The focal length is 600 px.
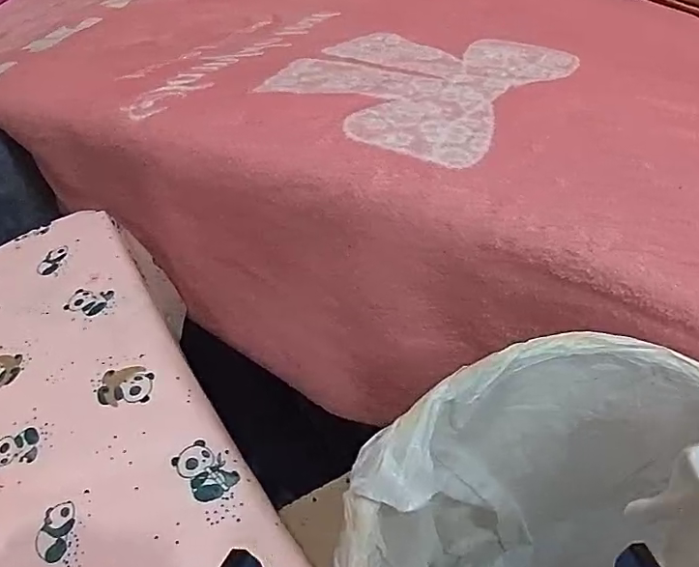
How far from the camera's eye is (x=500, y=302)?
0.365 meters

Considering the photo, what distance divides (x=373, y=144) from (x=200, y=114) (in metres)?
0.156

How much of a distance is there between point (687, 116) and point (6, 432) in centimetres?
56.3

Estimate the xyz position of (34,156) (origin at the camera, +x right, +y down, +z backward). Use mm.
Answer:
(-379, -166, -636)

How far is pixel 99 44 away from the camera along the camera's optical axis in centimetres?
65.2

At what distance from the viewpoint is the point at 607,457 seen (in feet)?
1.104

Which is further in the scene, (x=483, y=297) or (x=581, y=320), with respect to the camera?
(x=483, y=297)

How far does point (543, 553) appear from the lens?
410 millimetres

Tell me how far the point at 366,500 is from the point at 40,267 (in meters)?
0.316

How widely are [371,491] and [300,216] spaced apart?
23.2cm

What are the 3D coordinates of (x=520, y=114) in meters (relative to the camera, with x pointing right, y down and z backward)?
(0.128, -0.136, -0.441)

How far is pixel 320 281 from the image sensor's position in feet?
1.462

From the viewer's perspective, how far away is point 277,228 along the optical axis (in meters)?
0.441

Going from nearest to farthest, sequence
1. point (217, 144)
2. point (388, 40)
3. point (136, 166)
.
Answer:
point (217, 144) → point (136, 166) → point (388, 40)

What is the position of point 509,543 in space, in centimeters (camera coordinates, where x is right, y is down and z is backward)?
(12.0, 19.7, -41.1)

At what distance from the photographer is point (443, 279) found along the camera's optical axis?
0.379 meters

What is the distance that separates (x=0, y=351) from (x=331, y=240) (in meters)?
0.239

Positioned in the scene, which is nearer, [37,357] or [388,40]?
[37,357]

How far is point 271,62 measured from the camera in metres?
0.534

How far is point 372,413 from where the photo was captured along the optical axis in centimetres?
47.4

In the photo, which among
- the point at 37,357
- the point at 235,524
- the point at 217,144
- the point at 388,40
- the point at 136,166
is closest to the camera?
the point at 235,524

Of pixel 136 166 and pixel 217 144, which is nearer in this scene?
pixel 217 144

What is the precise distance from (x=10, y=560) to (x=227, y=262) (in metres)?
0.313
